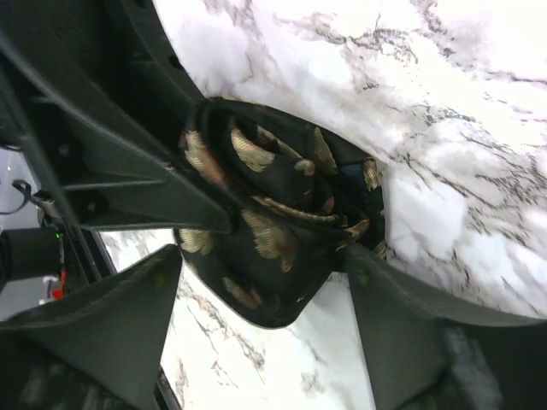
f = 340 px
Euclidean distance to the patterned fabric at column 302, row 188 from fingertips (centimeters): 3.5
